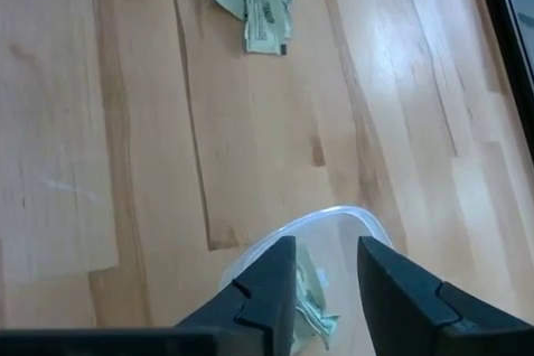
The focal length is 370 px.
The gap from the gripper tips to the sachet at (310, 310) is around 12 cm.
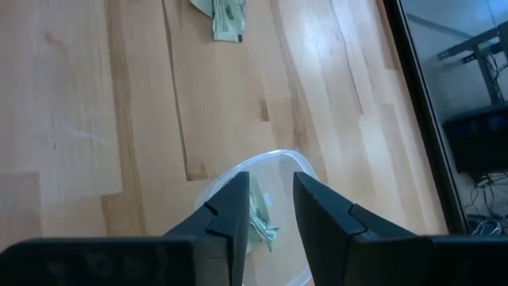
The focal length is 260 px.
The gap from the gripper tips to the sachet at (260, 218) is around 12 cm.
